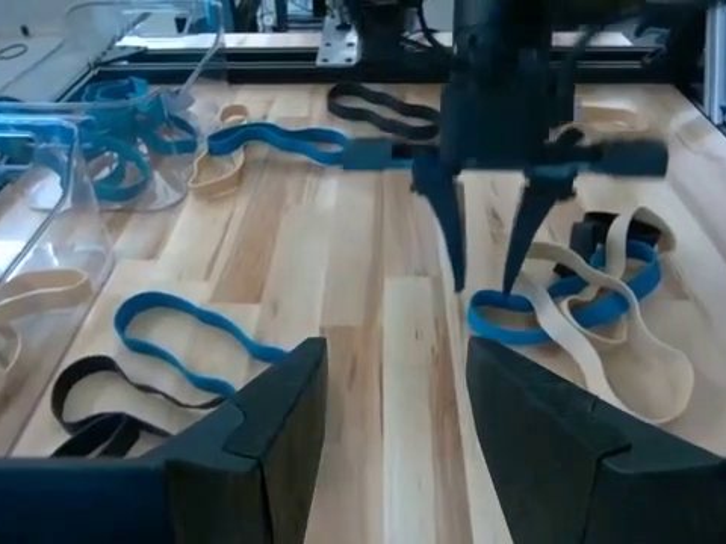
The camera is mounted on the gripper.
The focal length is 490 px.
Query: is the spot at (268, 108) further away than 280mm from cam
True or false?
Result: true
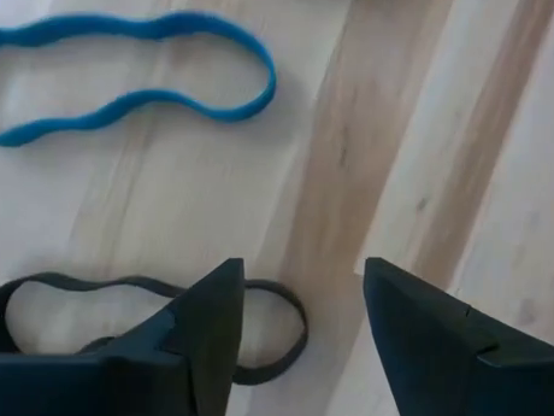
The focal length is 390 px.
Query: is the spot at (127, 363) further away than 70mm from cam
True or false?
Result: false
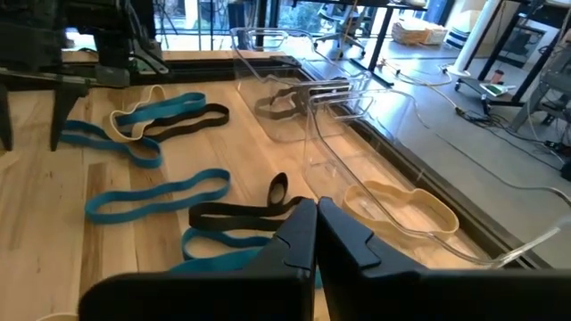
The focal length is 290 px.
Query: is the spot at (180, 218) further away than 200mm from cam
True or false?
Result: true
